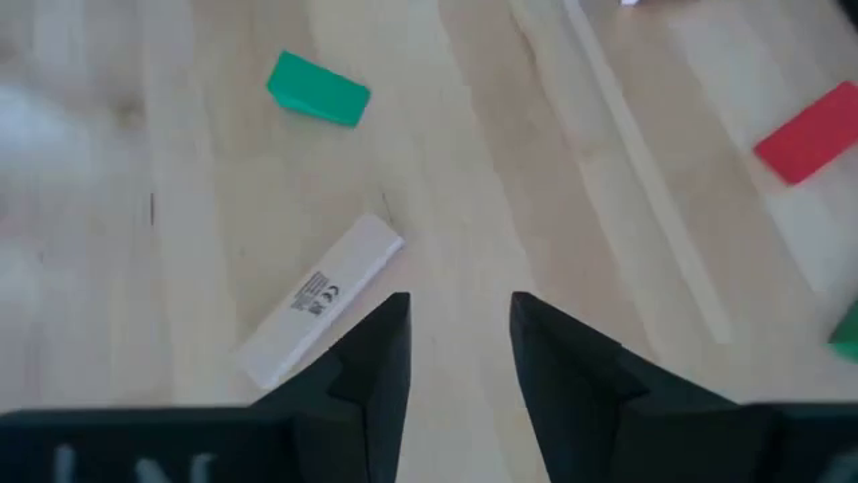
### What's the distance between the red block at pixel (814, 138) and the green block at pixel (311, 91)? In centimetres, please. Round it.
About 31 centimetres

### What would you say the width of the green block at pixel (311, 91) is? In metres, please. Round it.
About 0.03 metres

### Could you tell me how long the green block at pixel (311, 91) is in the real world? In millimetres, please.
About 65 millimetres

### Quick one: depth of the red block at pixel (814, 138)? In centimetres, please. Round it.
About 24 centimetres

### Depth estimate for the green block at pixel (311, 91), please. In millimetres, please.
About 299 millimetres

